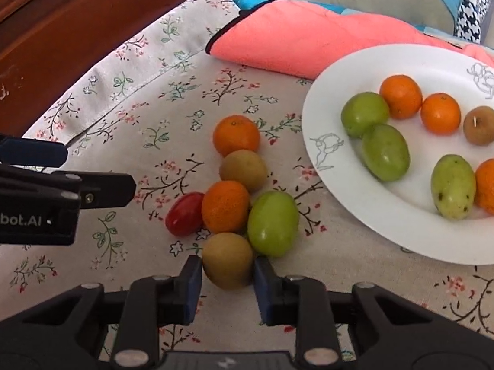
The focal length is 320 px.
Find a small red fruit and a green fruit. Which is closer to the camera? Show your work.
Small red fruit: at (185, 214), depth ~ 19.1 cm
Green fruit: at (272, 224), depth ~ 16.2 cm
Depths: 16.2 < 19.1
Closer: green fruit
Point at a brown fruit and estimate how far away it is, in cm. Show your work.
Pixel: (243, 170)
Endpoints: (223, 159), (266, 179)
Span in pixels = sqrt((266 - 223)**2 + (179 - 159)**2) = 47 px
Physical span ~ 2.9 cm
Depth = focal length * physical span / span in pixels = 320 * 2.9 / 47 = 19.7 cm
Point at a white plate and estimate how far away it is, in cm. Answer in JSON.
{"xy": [425, 230], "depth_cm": 14.6}
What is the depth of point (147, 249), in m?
0.202
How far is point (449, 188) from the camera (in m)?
0.139
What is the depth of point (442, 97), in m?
0.174
